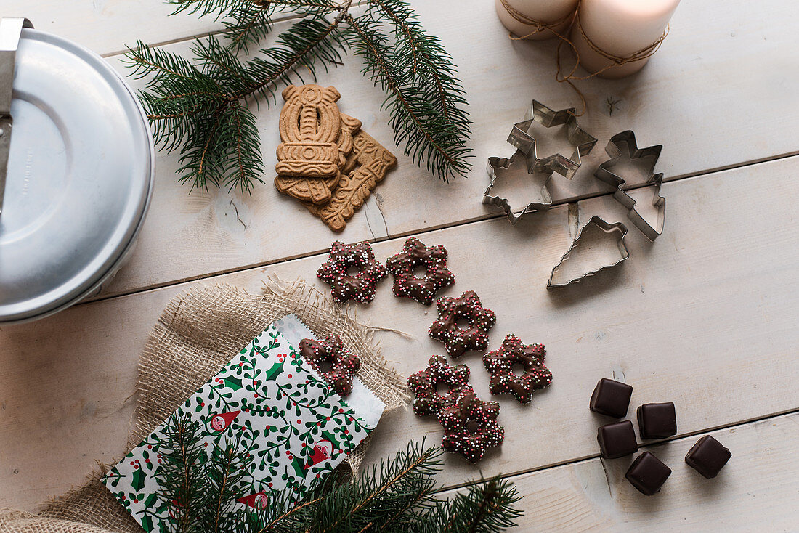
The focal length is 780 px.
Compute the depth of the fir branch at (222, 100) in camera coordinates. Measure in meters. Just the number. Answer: 0.506
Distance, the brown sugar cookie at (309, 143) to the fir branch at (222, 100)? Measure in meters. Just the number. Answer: 0.063
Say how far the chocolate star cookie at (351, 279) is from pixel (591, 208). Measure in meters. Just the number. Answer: 0.171
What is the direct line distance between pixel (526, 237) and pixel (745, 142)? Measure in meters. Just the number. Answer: 0.167
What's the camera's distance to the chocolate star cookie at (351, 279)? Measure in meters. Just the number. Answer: 0.512
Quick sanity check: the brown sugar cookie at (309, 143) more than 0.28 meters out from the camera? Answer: yep
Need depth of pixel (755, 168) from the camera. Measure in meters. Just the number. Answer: 0.535
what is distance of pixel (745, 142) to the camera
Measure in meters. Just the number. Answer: 0.536
